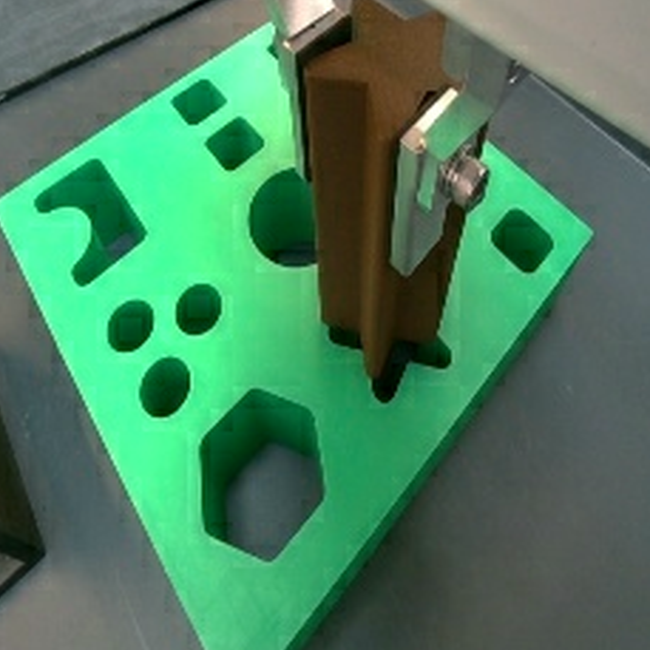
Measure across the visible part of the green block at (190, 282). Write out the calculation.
True size ≈ 24.1 cm
Endpoints: (41, 172), (434, 461)
Size in pixels = sqrt((434 - 41)^2 + (461 - 172)^2) = 488 px
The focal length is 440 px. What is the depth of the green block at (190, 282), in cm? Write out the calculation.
Depth = focal length * true size / size in pixels = 440 * 24.1 / 488 = 21.7 cm
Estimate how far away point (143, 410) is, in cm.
18.8
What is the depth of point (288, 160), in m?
0.25
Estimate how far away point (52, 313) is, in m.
0.21
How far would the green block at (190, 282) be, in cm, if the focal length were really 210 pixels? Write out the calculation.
Depth = focal length * true size / size in pixels = 210 * 24.1 / 488 = 10.4 cm
